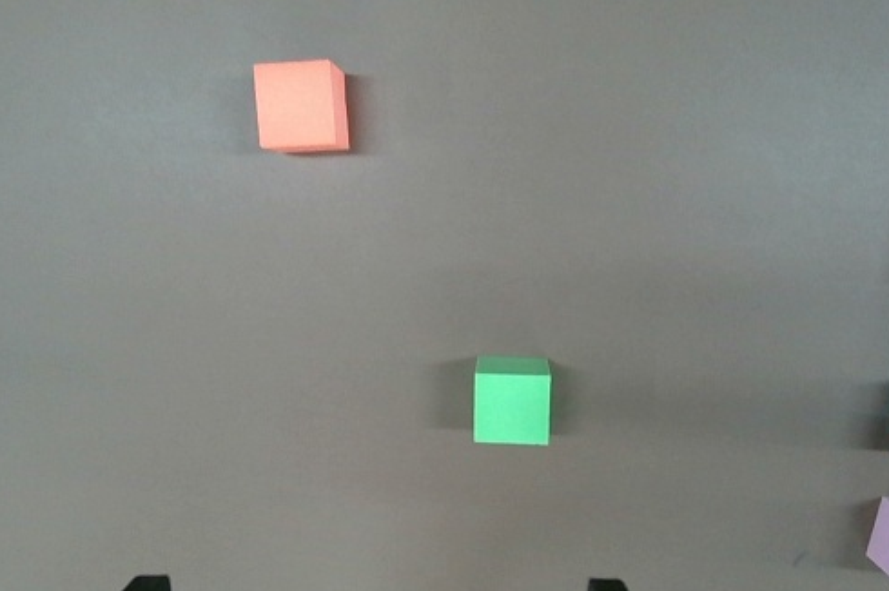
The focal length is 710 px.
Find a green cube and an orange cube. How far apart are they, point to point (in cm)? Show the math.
Green cube: at (512, 387), depth ≈ 57.5 cm
Orange cube: at (302, 115), depth ≈ 53.8 cm
Offset across the image ≈ 26.8 cm
Depth offset = 57.5 - 53.8 = 3.7 cm
Straight-line distance = √(offset across the image² + depth offset²) = √(26.8² + 3.7²) = 27.1 cm
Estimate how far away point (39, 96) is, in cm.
60.8
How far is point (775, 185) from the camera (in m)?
0.582
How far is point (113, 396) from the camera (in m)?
0.667
